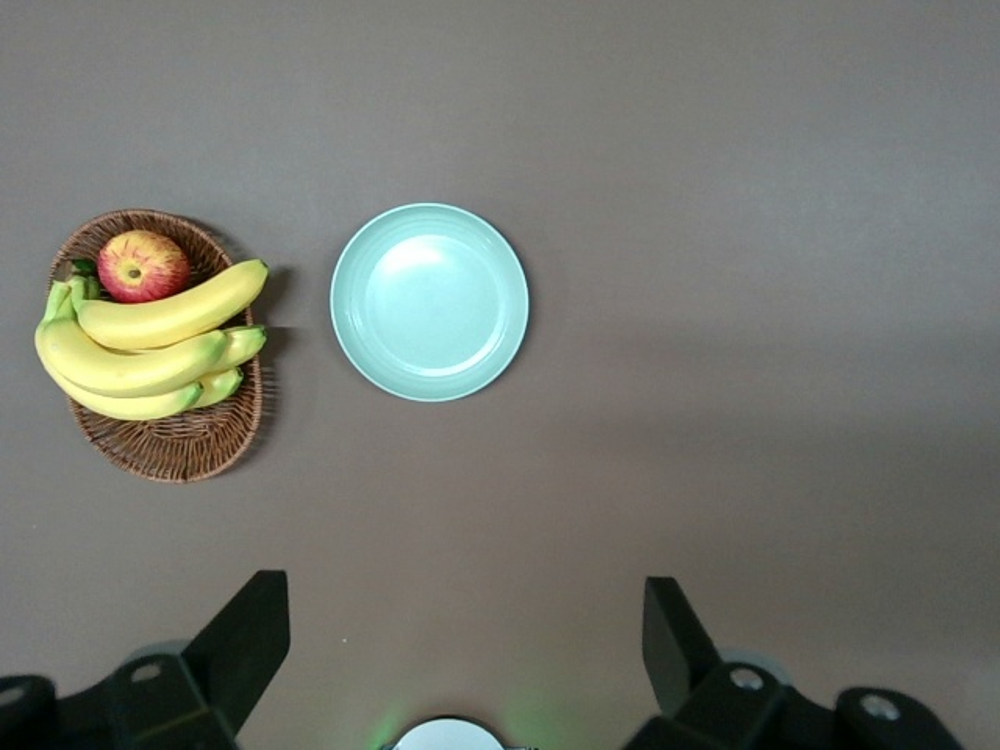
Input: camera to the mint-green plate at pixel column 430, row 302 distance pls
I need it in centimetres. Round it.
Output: The depth of the mint-green plate at pixel column 430, row 302 is 63 centimetres.
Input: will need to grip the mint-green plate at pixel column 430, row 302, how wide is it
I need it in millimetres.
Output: The true width of the mint-green plate at pixel column 430, row 302 is 199 millimetres.
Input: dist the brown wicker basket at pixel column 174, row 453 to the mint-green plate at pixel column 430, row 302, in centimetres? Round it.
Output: Straight-line distance, the brown wicker basket at pixel column 174, row 453 to the mint-green plate at pixel column 430, row 302: 32 centimetres.
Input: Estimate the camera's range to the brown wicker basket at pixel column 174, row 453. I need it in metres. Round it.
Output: The brown wicker basket at pixel column 174, row 453 appears at a camera distance of 0.65 metres.
